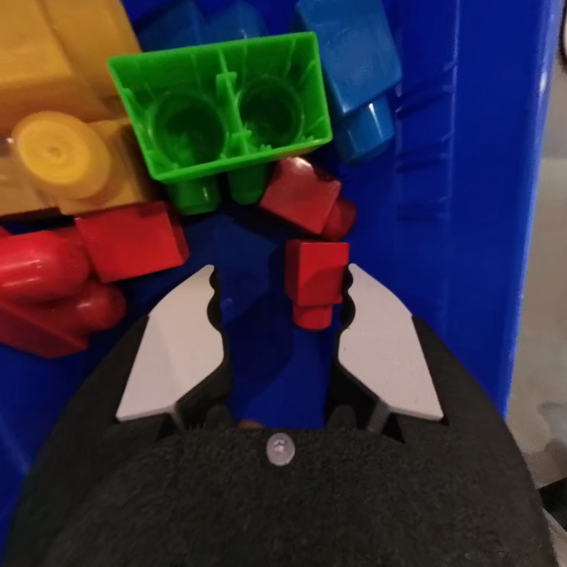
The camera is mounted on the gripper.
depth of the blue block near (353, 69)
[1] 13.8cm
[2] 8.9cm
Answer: 2
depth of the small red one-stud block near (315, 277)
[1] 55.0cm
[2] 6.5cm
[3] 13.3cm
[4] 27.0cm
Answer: 3
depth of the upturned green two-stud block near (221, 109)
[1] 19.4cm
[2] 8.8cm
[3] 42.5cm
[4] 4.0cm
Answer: 2
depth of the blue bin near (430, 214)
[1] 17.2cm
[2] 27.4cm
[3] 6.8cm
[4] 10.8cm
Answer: 4
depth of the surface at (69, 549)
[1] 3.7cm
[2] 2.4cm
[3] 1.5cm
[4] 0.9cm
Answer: 1
